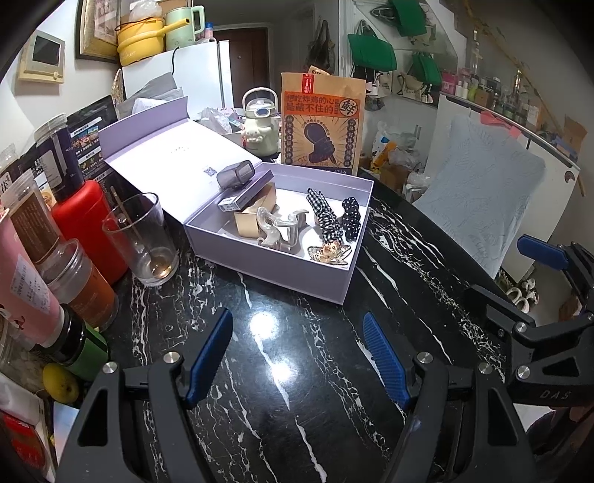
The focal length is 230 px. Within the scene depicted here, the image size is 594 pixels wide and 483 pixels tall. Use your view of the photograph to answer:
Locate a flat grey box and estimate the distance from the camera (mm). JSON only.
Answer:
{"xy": [246, 193], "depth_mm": 318}

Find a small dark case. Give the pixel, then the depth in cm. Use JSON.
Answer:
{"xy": [235, 173], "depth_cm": 31.1}

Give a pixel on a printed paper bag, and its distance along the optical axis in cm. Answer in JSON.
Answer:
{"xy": [320, 123], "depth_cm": 36.7}

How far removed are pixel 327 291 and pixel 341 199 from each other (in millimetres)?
220

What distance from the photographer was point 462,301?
0.251 metres

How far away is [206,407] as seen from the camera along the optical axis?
0.171 m

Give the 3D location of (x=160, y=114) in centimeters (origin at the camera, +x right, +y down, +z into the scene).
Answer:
(-27.2, -27.3, 33.6)

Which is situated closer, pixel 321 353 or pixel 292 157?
pixel 321 353

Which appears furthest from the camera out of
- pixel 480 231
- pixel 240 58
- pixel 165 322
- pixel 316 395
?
pixel 240 58

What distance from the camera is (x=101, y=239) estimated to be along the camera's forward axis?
23.3 centimetres

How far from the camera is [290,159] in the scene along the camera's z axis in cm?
41.5

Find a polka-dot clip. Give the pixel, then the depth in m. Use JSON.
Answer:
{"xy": [351, 217], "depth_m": 0.339}

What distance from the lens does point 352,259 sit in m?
0.241

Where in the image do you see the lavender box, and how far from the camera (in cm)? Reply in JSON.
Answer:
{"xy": [297, 275], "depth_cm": 25.5}

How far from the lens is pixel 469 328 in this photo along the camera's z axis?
8.63 inches

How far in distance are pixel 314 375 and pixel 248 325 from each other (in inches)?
3.60

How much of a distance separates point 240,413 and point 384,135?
7.594 ft

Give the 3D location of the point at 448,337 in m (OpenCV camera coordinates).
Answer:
(0.184, 0.104, 0.217)

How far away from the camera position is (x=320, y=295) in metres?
0.263

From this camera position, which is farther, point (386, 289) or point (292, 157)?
point (292, 157)

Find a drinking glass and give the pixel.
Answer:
[143,237]

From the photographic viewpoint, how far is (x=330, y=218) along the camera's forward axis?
310mm

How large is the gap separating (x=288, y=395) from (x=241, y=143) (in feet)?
1.595
